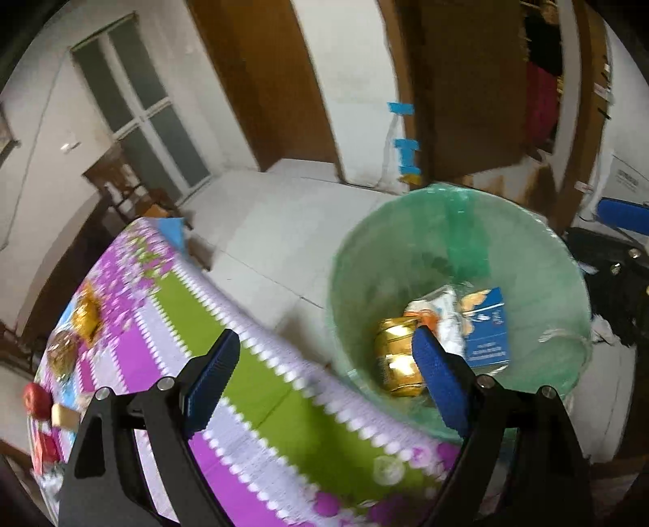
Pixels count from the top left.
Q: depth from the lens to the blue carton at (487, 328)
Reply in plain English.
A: It's roughly 0.252 m from the lens.
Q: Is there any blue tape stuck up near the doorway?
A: Yes, there are pieces of blue tape there.
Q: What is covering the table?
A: A purple, green and white patterned tablecloth
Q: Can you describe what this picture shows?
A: A gripper with two blue-padded fingers reaches over a colourful striped tablecloth and a green bin holding a few pieces of packaging, in a room with a pale tiled floor.
